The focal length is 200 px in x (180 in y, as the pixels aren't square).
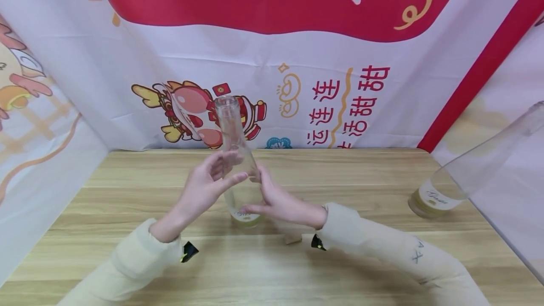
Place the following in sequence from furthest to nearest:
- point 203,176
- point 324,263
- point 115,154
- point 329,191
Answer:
point 115,154 → point 329,191 → point 324,263 → point 203,176

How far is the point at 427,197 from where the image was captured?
45.3 cm

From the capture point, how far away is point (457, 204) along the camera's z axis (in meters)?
0.432

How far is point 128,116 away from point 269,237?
1.707ft

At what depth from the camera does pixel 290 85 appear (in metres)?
0.525

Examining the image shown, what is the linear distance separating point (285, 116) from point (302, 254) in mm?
392

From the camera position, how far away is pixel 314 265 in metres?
0.409

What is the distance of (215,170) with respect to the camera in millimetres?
336

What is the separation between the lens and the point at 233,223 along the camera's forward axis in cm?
46.7

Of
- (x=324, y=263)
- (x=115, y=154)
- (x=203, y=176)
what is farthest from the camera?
(x=115, y=154)

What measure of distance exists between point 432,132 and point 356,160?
0.253 metres

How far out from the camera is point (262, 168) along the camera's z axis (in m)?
0.365

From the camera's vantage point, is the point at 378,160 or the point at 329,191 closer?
the point at 329,191

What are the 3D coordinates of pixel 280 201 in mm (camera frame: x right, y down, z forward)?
(6, 87, 327)

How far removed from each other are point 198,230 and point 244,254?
0.400ft

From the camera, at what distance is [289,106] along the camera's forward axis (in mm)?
572

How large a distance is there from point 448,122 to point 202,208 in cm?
69.7

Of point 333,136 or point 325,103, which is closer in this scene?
point 325,103

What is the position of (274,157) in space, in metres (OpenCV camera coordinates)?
(-0.005, 0.018, 0.625)

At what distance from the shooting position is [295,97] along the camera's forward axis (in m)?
0.551

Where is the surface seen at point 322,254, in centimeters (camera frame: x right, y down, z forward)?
(9.7, 23.4, 42.4)

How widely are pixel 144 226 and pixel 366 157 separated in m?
0.601
